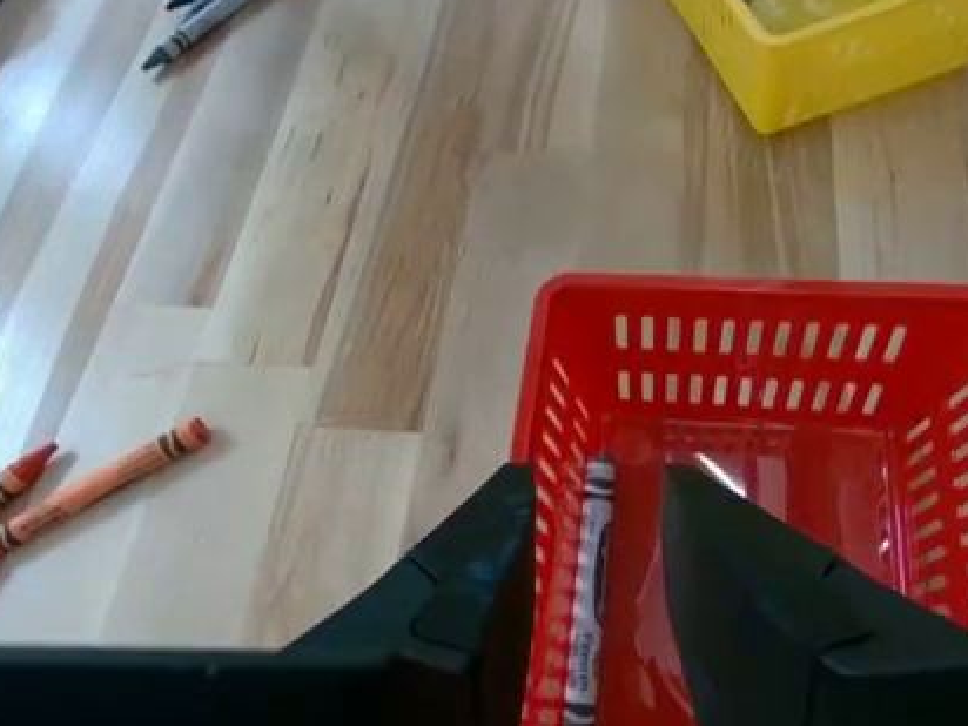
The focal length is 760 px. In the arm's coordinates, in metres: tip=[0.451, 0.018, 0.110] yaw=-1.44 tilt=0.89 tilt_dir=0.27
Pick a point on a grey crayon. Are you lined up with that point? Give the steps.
Grey crayon: pixel (586, 612)
Going straight down, the gripper lands at: (644, 649)
Gap right in the image ≈ -0.015 m
Gap up in the image ≈ 0.009 m
Image right, in the arm's axes = (cos(yaw), sin(yaw)) = (cos(-1.44), sin(-1.44)) = (0.130, -0.991)
Image up, in the arm's axes = (-sin(yaw), cos(yaw)) = (0.991, 0.130)
Move = gap right × image right + gap up × image up = -0.015 × (0.130, -0.991) + 0.009 × (0.991, 0.130) = (0.007, 0.016) m
Goal = tip + move = (0.451, 0.018) + (0.007, 0.016) = (0.458, 0.034) m
Length of the move = √(0.007² + 0.016²) = 0.017 m
Lined up (within 0.02 m)? 0.017 < 0.02, so yes
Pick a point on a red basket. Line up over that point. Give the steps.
Red basket: pixel (955, 529)
Going straight down, the gripper lands at: (644, 649)
Gap right in the image ≈ 0.078 m
Gap up in the image ≈ 0.021 m
Image right, in the arm's axes = (cos(yaw), sin(yaw)) = (cos(-1.44), sin(-1.44)) = (0.130, -0.991)
Image up, in the arm's axes = (-sin(yaw), cos(yaw)) = (0.991, 0.130)
Move = gap right × image right + gap up × image up = 0.078 × (0.130, -0.991) + 0.021 × (0.991, 0.130) = (0.031, -0.075) m
Goal = tip + move = (0.451, 0.018) + (0.031, -0.075) = (0.482, -0.057) m
Length of the move = √(0.031² + (-0.075)²) = 0.081 m
Lined up to begin with (within 0.02 m)? 0.081 ≥ 0.02, so no
